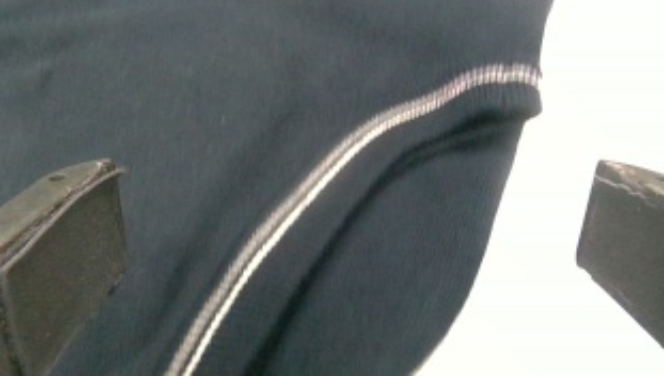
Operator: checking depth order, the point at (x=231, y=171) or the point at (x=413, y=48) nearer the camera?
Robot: The point at (x=231, y=171) is closest.
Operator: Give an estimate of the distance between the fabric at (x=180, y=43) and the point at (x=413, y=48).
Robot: I get 5.1 in.
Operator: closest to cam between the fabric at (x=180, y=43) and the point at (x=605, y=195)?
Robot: The point at (x=605, y=195) is the nearer one.
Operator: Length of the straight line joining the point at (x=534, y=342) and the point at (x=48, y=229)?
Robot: It's about 5.2 in.
